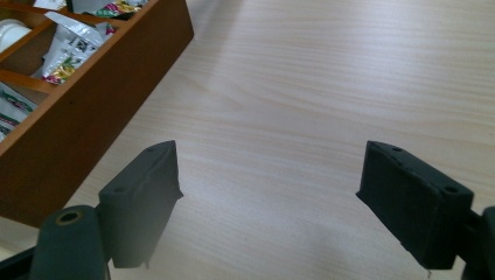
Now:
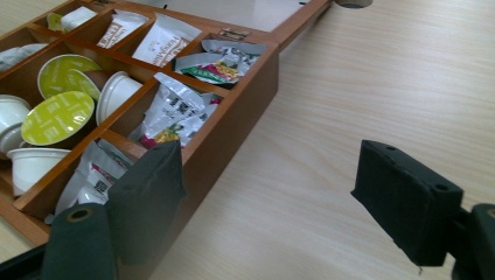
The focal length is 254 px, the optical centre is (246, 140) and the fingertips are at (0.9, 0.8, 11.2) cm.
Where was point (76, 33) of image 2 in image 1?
out of view
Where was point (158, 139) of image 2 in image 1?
[53, 74]
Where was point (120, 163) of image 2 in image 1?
[16, 104]
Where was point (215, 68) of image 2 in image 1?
[116, 7]
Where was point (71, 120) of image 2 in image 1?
out of view
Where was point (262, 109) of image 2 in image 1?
[178, 51]
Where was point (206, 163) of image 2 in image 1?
[107, 94]
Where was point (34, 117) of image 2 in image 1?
out of view
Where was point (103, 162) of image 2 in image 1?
out of view
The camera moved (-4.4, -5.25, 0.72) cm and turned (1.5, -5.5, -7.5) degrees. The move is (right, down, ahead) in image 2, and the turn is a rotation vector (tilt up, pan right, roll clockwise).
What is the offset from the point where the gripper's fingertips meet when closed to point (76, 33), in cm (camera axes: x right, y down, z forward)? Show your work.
Match in image 1: out of view, so can't triangulate
Depth ~ 24.7 cm
Right of the camera ~ -16.7 cm
Down from the camera ~ -10.6 cm
Offset = (right, down, depth) - fingertips = (-16.7, -10.6, 24.7) - (0.9, 0.8, 11.2) = (-17.6, -11.4, 13.5) cm
Between the fingers? no
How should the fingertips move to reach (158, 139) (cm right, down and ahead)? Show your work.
Match in image 1: (53, 74)
Lens distortion: small
Corrected for the turn = (53, 74) rotated by (-1.5, 5.5, 7.5) degrees = (99, 64)
Shift in y = 64 - 139 = -75 px
Pixels from centre = 64 - 140 = -76 px
Depth = (focal length * move down - pixels from centre * move ahead) / shift = (254 * (-5.25) - (-76) * 0.72) / (-75) = (-1333.5 - (-54.72)) / (-75) = -1278.78 / (-75) = 17.1 cm
Right of the camera = (x - centre x) * depth / focal length = (158 - 246) * 17.1 / 254 = -5.9 cm
Down from the camera = (y - centre y) * depth / focal length = (139 - 140) * 17.1 / 254 = -0.1 cm
Offset = (right, down, depth) - fingertips = (-5.9, -0.1, 17.1) - (0.9, 0.8, 11.2) = (-6.8, -0.9, 5.9) cm
Between the fingers? no
